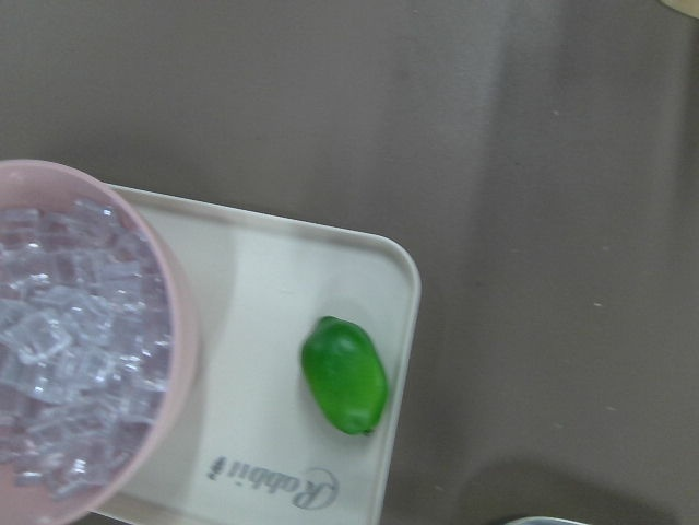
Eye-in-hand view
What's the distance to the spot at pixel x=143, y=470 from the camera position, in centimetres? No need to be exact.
35 centimetres.
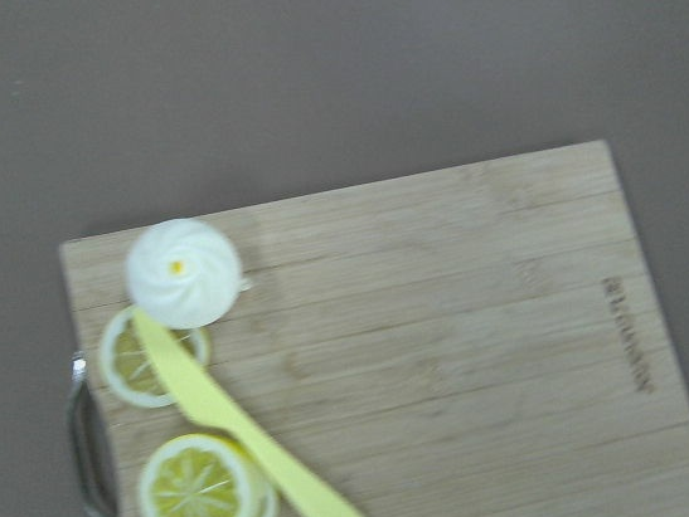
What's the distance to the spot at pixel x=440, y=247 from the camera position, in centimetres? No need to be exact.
34 centimetres.
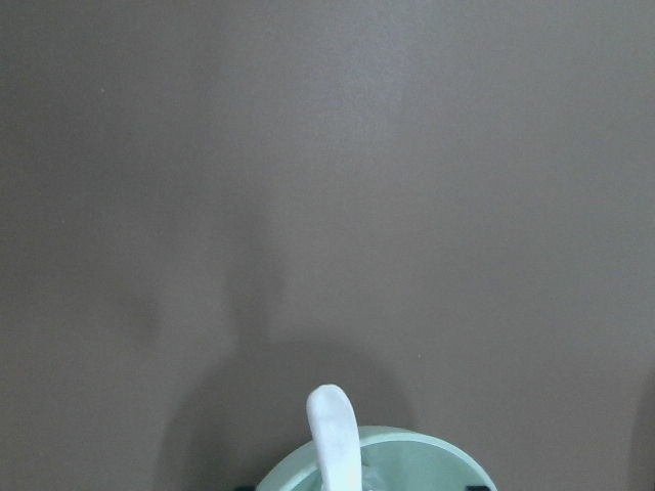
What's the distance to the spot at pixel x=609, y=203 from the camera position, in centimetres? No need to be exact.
32 centimetres.
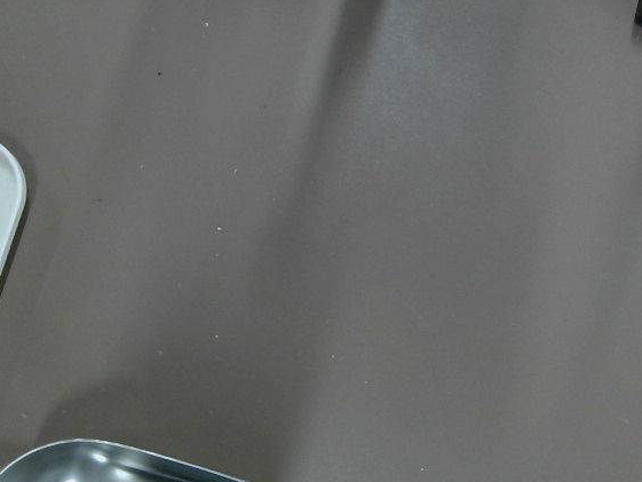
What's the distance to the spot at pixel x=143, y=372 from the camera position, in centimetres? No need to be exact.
31 centimetres.
